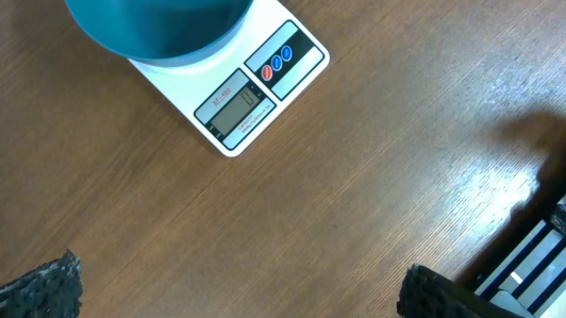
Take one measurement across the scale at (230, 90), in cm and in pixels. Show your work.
Actual size: about 15.3 cm
Edges: (181, 111), (284, 8)
Size in the image = sqrt((284 - 181)^2 + (111 - 8)^2) = 146 px
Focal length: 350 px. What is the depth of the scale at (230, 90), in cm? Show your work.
Distance from the camera = focal length * actual size / size in the image = 350 * 15.3 / 146 = 36.7 cm
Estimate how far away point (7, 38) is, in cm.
38.6
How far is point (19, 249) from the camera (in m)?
0.36
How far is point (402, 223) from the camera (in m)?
0.36
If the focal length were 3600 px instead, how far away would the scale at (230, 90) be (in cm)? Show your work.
Distance from the camera = focal length * actual size / size in the image = 3600 * 15.3 / 146 = 377.3 cm
